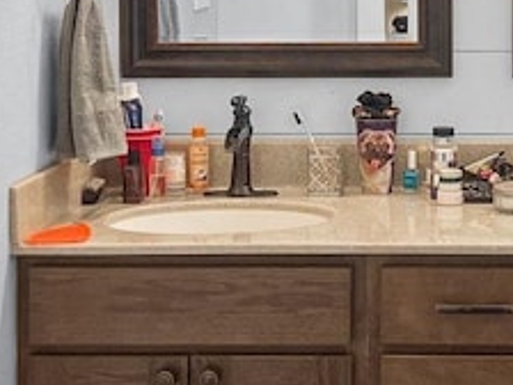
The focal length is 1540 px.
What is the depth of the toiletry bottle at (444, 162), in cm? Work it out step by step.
Edge pixels: (444, 127), (447, 205)
Real size ≈ 15.5 cm
Apparent size = √((447 − 444)² + (205 − 127)²) = 78 px
Depth = focal length × real size ÷ apparent size = 1540 × 15.5 ÷ 78 = 306.0 cm
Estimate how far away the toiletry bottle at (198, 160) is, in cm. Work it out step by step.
Edge pixels: (198, 125), (197, 195)
Real size ≈ 14.1 cm
Apparent size = √((198 − 197)² + (195 − 125)²) = 70 px
Depth = focal length × real size ÷ apparent size = 1540 × 14.1 ÷ 70 = 310.2 cm
